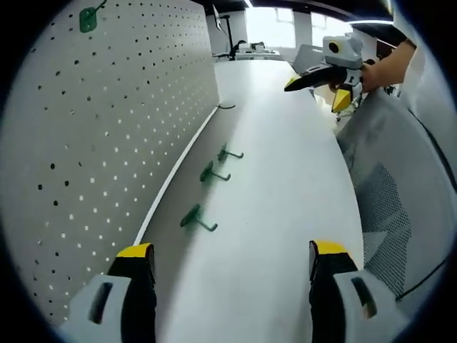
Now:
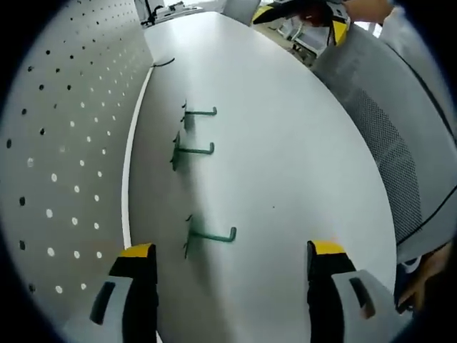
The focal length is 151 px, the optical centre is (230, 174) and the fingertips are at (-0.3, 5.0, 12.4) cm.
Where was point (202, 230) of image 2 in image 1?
[198, 217]
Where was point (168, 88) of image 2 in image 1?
[219, 130]
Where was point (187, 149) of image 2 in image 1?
[213, 173]
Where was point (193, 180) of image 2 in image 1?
[209, 190]
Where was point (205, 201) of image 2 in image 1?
[209, 203]
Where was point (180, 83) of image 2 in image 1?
[229, 129]
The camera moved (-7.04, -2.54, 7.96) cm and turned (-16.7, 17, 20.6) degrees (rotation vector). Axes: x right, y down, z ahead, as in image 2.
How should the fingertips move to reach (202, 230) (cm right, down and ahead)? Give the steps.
Same point in image 1: (198, 217)
Lens distortion: small
With the camera's turn undone = (198, 217) rotated by (16.7, -17, -20.6) degrees = (161, 192)
Disparity in x = 161 - 202 = -41 px
Pixels from centre = 161 - 230 = -69 px
Depth = (focal length * move right - pixels from centre * move ahead) / disparity = (151 * (-7.04) - (-69) * 7.96) / (-41) = (-1063.04 - (-549.24)) / (-41) = -513.8 / (-41) = 12.5 cm
Right of the camera: about -2.5 cm
Down from the camera: about 4.9 cm
Offset = (right, down, depth) - fingertips = (-2.5, 4.9, 12.5) - (-0.3, 5.0, 12.4) = (-2.2, -0.1, 0.1) cm
Would the fingertips close on that exact spot? maybe
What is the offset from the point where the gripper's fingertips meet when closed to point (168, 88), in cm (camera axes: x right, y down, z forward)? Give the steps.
Same point in image 1: (219, 130)
Lens distortion: too large to triangulate
Depth by eye: about 22.2 cm
Right of the camera: about -11.1 cm
Down from the camera: about -15.5 cm
Offset = (right, down, depth) - fingertips = (-11.1, -15.5, 22.2) - (-0.3, 5.0, 12.4) = (-10.8, -20.5, 9.8) cm
Would the fingertips close on that exact spot? no
